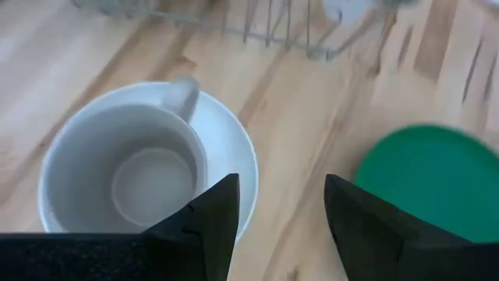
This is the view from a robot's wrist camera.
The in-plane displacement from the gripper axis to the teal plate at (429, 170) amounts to 21 cm right and 9 cm down.
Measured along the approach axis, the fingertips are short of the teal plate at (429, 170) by 19 cm.
